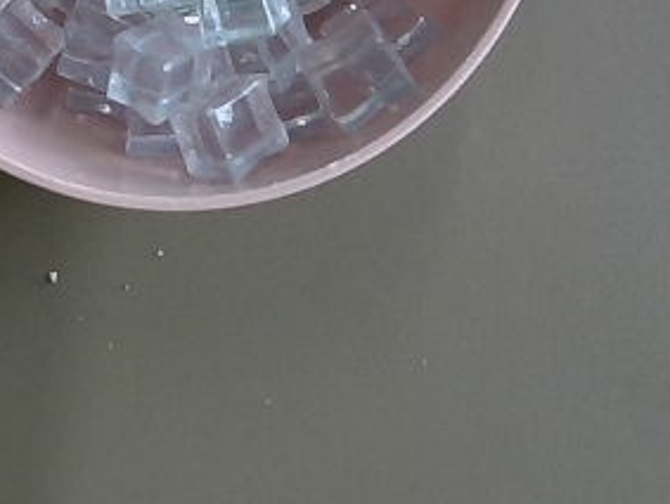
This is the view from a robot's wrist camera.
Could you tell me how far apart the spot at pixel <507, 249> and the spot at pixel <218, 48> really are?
Around 14.2 cm.
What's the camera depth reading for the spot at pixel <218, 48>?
Around 29.2 cm.
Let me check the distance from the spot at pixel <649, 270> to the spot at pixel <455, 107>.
Around 8.6 cm.
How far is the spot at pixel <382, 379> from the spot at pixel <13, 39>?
Around 17.1 cm.
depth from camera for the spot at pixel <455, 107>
Around 38.2 cm.
